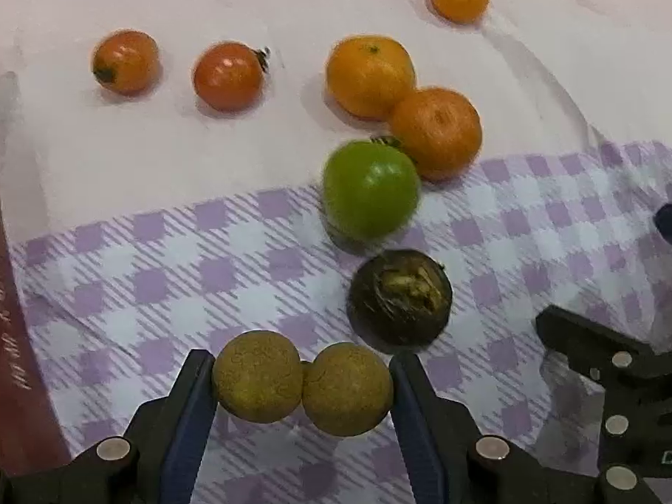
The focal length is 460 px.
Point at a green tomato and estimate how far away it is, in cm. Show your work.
Position in the image: (370, 181)
Edges: (371, 141), (371, 240)
Size in the image = 240 − 141 = 99 px
Physical size ≈ 3.5 cm
Depth = focal length × physical size / size in the image = 460 × 3.5 / 99 = 16.3 cm
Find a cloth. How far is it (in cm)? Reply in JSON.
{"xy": [165, 227], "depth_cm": 17.3}
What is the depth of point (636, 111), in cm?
22.5
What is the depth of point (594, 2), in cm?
28.1
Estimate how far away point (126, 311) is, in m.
0.157
